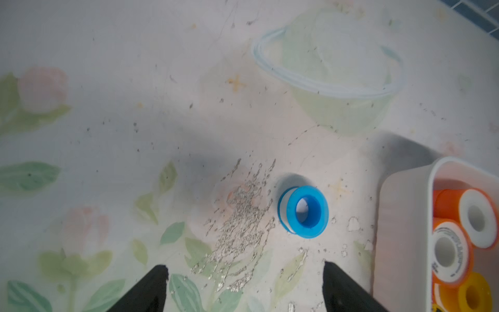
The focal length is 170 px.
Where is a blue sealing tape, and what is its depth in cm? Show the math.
Position in the image: (310, 226)
Edges: (278, 214), (328, 210)
Size in pixels = √((328 − 278)² + (214 − 210)²) = 50 px
Actual size ≈ 5.8 cm
Distance = focal length × actual size ÷ size in pixels = 170 × 5.8 ÷ 50 = 19.7 cm
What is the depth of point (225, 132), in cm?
20.6
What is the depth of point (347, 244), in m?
0.227
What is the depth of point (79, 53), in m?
0.179
